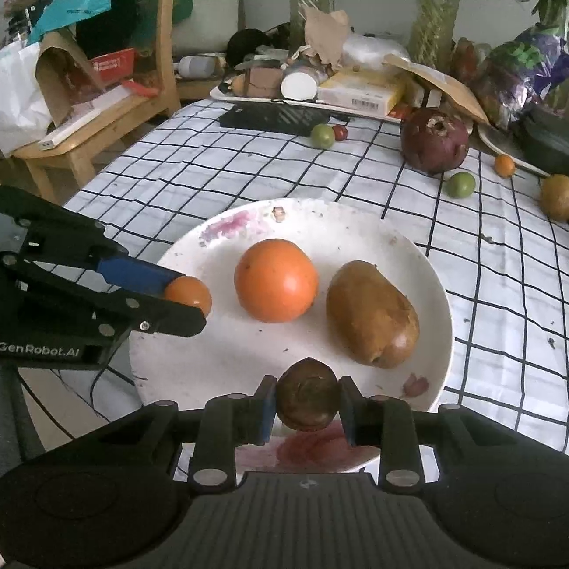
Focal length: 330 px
- Looking at the picture, what's the actual width of the brown oblong fruit near x=373, y=321? Roughly is fine.
- Just about 2in.
- Tell which is farther away: the small orange fruit near x=504, y=166 or the brown oblong fruit near x=373, y=321.
- The small orange fruit is the more distant one.
